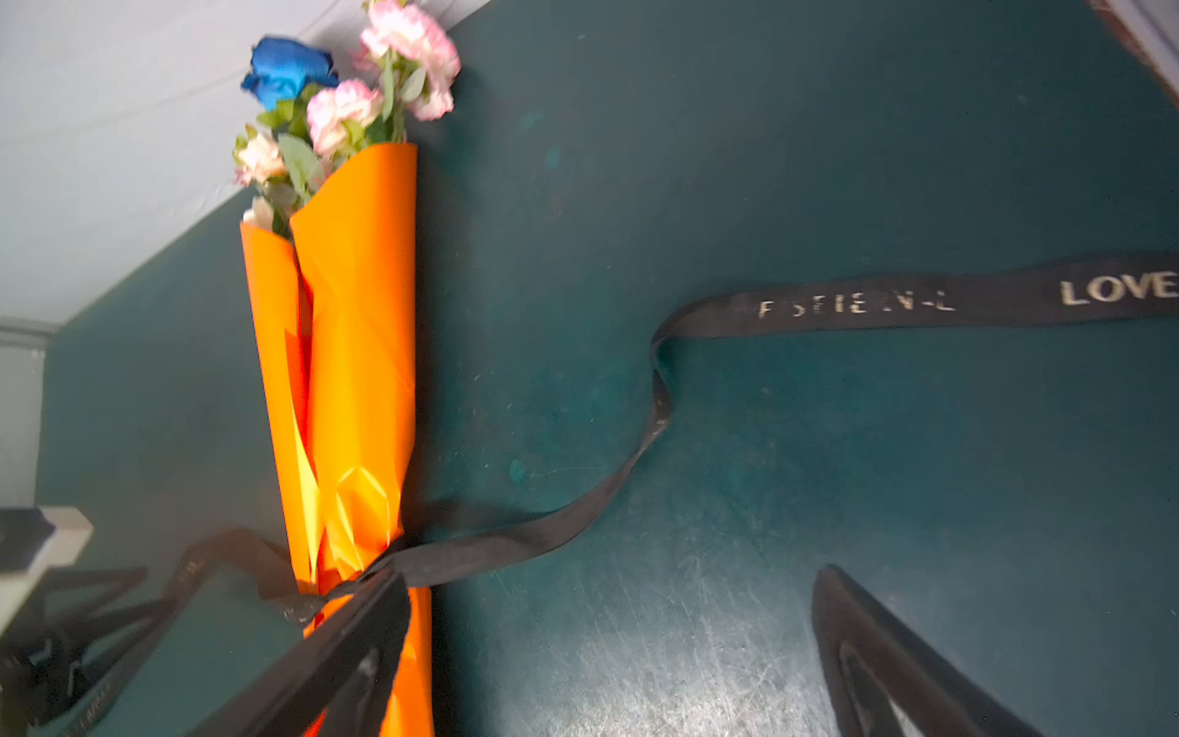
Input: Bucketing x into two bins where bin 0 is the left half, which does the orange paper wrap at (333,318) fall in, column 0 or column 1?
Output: column 0
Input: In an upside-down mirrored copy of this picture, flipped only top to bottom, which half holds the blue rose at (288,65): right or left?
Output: left
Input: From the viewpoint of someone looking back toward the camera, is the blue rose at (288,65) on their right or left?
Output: right
